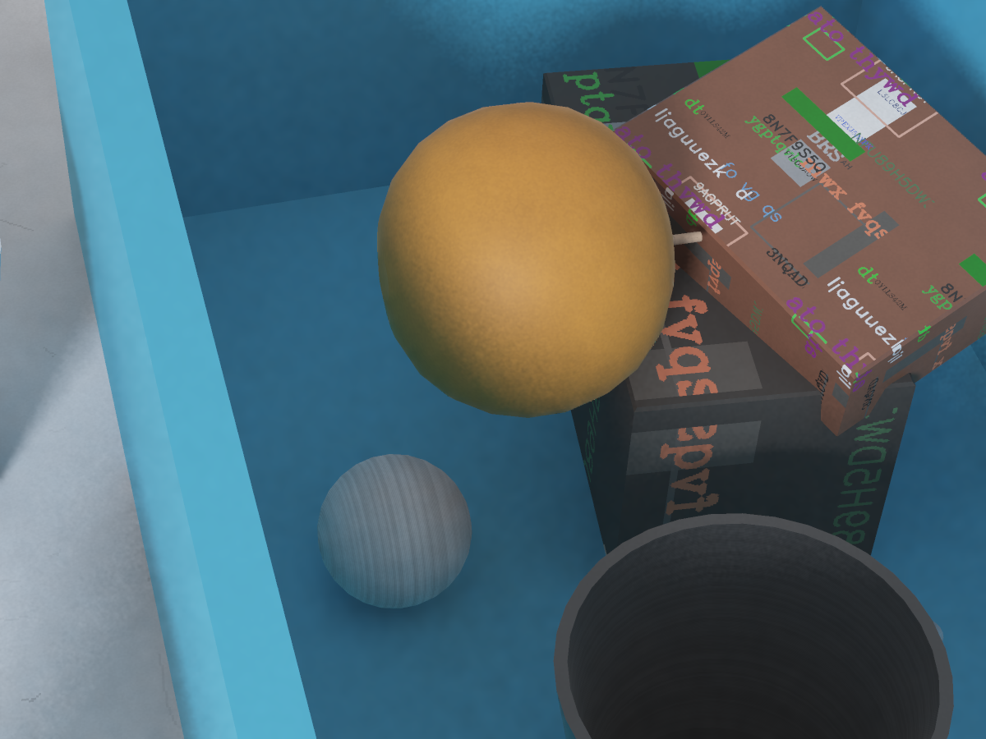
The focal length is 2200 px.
How far away from the viewer does the ball at <394, 531> sit? Measure in cm. Number only. -> 54.9
Is the box at <825, 210> at less than 20 cm from the camera? -> No
Is the spot at pixel <286, 413> nearer to the point the photo was taken from than the spot at pixel <906, 709>? -> No
